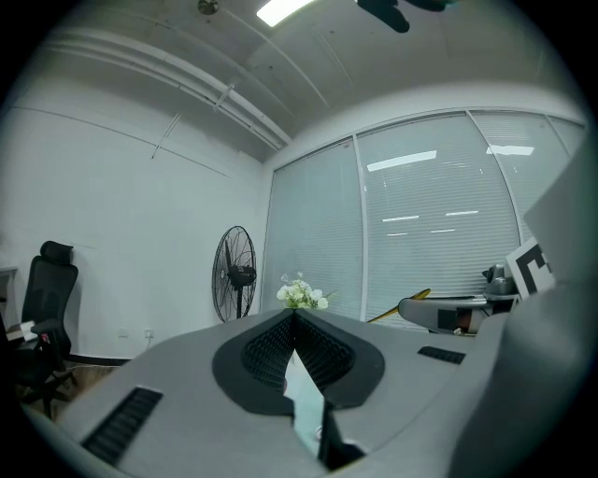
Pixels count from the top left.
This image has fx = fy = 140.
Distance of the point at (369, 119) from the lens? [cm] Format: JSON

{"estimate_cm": 104.4}

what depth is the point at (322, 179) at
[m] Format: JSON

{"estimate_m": 1.288}

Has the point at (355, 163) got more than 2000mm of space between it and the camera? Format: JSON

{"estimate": false}

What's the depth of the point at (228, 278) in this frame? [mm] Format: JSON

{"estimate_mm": 1055}

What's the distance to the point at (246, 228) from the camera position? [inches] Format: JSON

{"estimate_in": 67.4}

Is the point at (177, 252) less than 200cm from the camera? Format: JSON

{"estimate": true}

